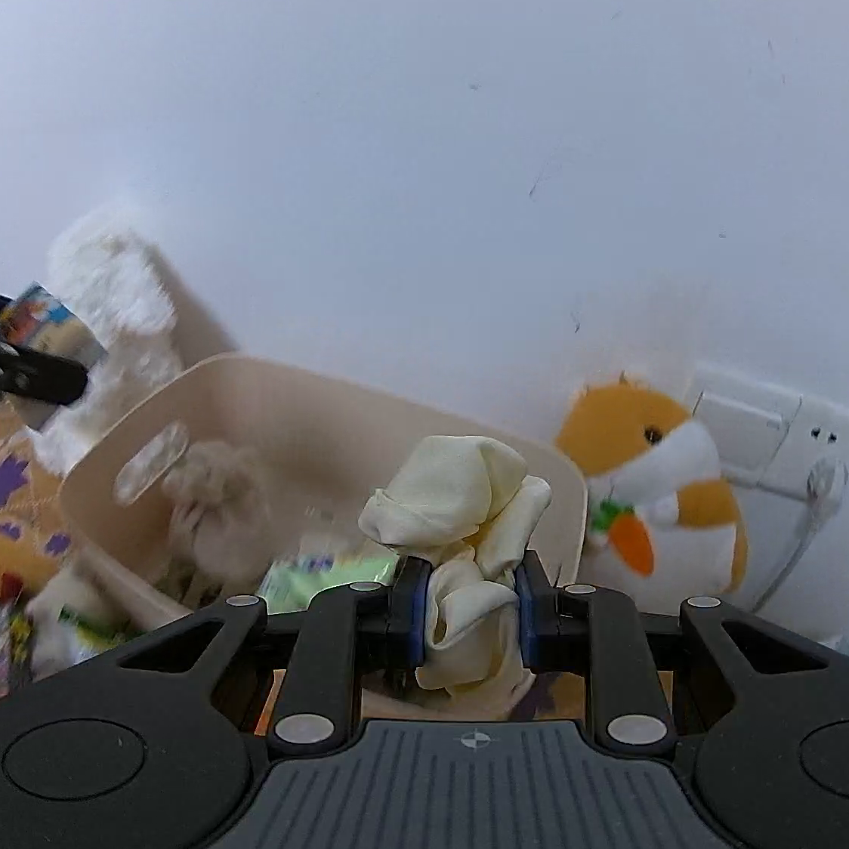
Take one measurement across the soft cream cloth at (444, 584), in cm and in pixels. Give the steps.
Real span ≈ 5.6 cm
Edges: (432, 688), (463, 437)
Span in the image = sqrt((463 - 432)^2 + (688 - 437)^2) = 253 px
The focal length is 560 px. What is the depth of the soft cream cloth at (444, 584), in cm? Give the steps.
Depth = focal length * real span / span in the image = 560 * 5.6 / 253 = 12.4 cm
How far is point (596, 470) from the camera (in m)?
0.33
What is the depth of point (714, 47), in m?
0.25
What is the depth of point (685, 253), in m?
0.32
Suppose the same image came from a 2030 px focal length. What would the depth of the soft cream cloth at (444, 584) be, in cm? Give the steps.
Depth = focal length * real span / span in the image = 2030 * 5.6 / 253 = 44.9 cm
